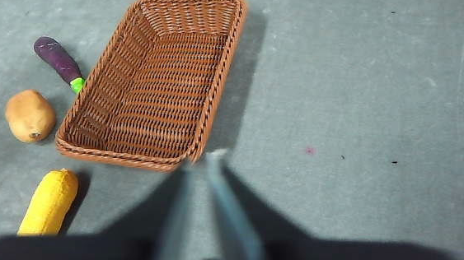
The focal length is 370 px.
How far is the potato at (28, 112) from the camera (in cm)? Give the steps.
True size ≈ 7.5 cm
Endpoints: (20, 92), (40, 139)
Size in pixels = sqrt((40 - 20)^2 + (139 - 92)^2) = 51 px
Distance = focal length * true size / size in pixels = 370 * 7.5 / 51 = 54.4 cm
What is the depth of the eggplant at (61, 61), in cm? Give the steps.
True size ≈ 3.2 cm
Endpoints: (54, 69), (69, 54)
Size in pixels = sqrt((69 - 54)^2 + (69 - 54)^2) = 21 px
Distance = focal length * true size / size in pixels = 370 * 3.2 / 21 = 56.4 cm
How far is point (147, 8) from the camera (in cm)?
58.2
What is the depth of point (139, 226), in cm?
8.1
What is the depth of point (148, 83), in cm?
54.7
